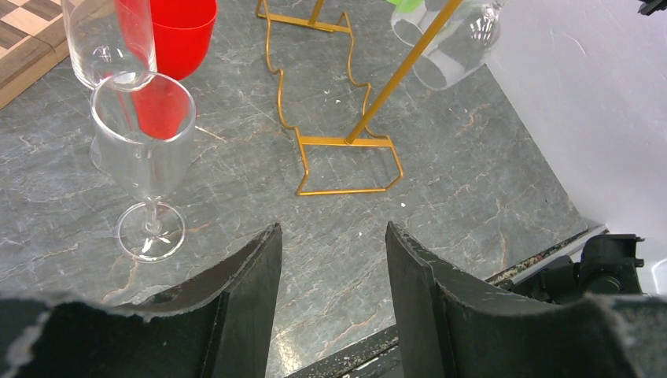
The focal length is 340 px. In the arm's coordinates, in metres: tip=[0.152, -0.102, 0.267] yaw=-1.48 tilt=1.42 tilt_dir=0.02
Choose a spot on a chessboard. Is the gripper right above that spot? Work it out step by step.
Chessboard: pixel (33, 41)
Spot straight below the gripper: (234, 322)
Error right in the image ≈ -0.261 m
Error up in the image ≈ 0.270 m
Image right, in the arm's axes = (cos(yaw), sin(yaw)) = (cos(-1.48), sin(-1.48)) = (0.091, -0.996)
Image up, in the arm's axes = (-sin(yaw), cos(yaw)) = (0.996, 0.091)
Move = error right * image right + error up * image up = -0.261 * (0.091, -0.996) + 0.270 * (0.996, 0.091) = (0.245, 0.285) m
Goal = tip + move = (0.152, -0.102) + (0.245, 0.285) = (0.397, 0.183) m
Length of the move = sqrt(0.245^2 + 0.285^2) = 0.376 m
Lined up (within 0.02 m)? 0.376 >= 0.02, so no
